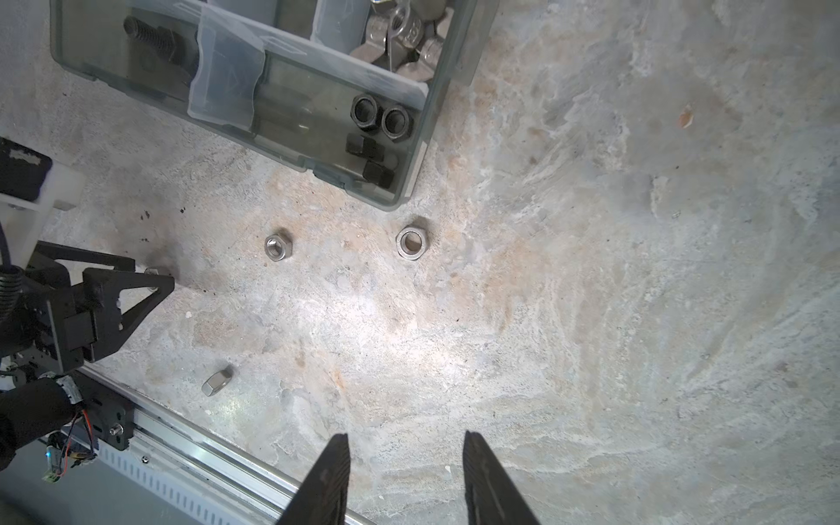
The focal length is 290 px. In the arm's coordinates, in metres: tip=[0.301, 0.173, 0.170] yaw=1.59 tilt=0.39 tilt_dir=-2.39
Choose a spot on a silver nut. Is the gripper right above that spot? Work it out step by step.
Silver nut: pixel (412, 241)
Where the gripper would land: (451, 312)
Gap right in the picture ≈ -0.032 m
Gap up in the picture ≈ 0.054 m
Picture right, in the arm's axes = (cos(yaw), sin(yaw)) = (cos(1.59), sin(1.59)) = (-0.019, 1.000)
Picture up, in the arm's axes = (-sin(yaw), cos(yaw)) = (-1.000, -0.019)
Move = gap right · picture right + gap up · picture up = -0.032 · (-0.019, 1.000) + 0.054 · (-1.000, -0.019) = (-0.053, -0.033) m
New position = tip + move = (0.301, 0.173) + (-0.053, -0.033) = (0.248, 0.140) m
Length of the move = √((-0.053)² + (-0.033)²) = 0.062 m
Lined up (within 0.02 m)? 0.062 ≥ 0.02, so no
